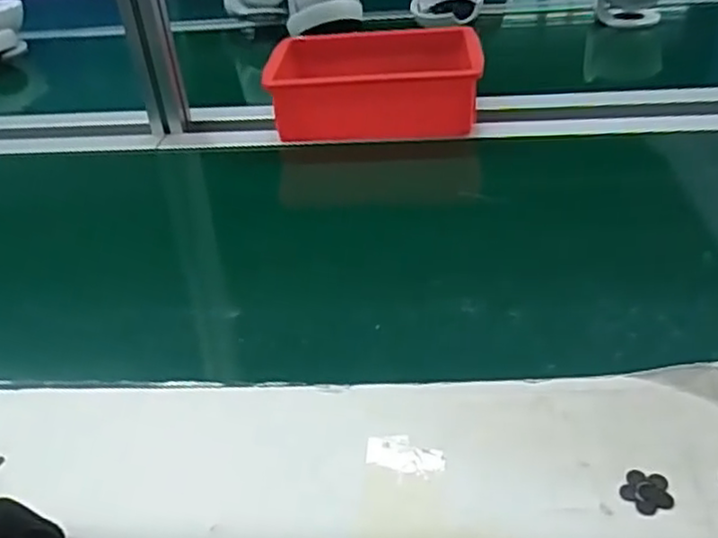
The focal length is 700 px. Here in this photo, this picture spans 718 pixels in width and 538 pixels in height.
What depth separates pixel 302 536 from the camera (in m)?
0.37

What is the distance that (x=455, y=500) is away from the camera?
15.07 inches

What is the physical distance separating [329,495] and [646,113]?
63.1cm

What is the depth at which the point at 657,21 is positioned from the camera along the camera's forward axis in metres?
1.10

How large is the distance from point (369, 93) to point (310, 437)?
463 millimetres

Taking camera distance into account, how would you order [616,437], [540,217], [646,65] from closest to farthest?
[616,437] → [540,217] → [646,65]

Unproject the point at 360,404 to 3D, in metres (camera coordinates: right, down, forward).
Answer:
(0.001, 0.085, 0.439)

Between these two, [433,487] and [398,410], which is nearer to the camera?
[433,487]

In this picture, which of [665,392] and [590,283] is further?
[590,283]

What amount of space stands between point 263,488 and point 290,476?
0.02m

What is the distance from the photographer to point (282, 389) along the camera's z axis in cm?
44.7

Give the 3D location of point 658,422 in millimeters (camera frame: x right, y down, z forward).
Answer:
(176, 91, 413)

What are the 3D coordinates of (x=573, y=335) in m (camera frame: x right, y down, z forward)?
(0.150, 0.047, 0.490)

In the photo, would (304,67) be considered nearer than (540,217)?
No

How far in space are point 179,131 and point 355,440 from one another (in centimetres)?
55.0

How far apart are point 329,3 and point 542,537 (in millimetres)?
887

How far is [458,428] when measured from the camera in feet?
1.39

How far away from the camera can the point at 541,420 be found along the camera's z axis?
423mm

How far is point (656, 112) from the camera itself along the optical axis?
0.81 m

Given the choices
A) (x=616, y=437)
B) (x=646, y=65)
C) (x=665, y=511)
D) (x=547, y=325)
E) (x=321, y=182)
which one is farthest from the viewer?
(x=646, y=65)

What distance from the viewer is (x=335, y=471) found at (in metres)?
0.40

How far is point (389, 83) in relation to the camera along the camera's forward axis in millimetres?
769

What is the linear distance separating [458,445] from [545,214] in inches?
14.75
